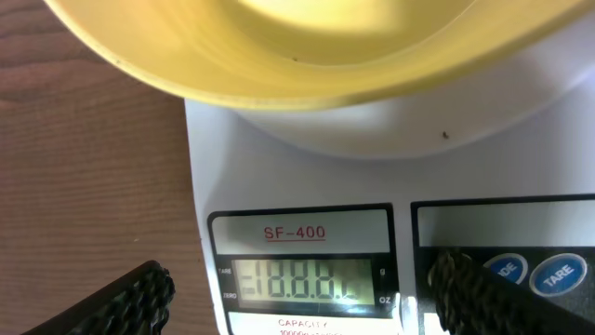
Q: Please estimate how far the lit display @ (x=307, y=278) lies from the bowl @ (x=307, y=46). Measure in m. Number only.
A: 0.078
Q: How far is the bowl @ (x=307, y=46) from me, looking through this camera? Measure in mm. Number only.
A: 86
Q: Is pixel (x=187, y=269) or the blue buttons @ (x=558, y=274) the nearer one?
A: blue buttons @ (x=558, y=274)
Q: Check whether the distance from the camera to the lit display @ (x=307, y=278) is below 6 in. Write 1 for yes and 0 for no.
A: 1
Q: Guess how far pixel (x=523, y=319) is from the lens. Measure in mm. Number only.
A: 61
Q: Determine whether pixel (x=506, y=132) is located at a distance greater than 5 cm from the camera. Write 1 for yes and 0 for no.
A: 1
